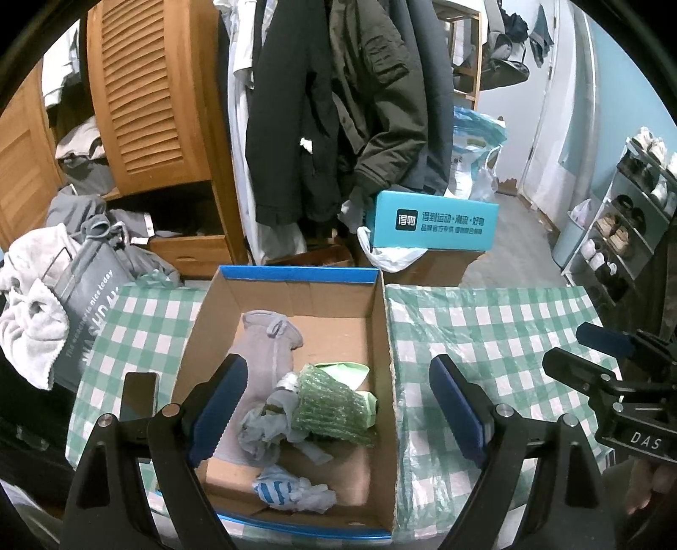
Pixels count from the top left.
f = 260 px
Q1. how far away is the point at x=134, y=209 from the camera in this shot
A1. 739 mm

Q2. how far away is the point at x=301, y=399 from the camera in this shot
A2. 241 mm

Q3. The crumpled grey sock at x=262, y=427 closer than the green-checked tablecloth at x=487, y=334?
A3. Yes

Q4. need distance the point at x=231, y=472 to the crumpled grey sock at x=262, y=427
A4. 136 mm

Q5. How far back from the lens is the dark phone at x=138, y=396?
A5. 298 mm

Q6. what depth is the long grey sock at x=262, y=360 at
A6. 303 mm

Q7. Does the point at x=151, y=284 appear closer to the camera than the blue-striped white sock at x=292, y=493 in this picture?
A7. No

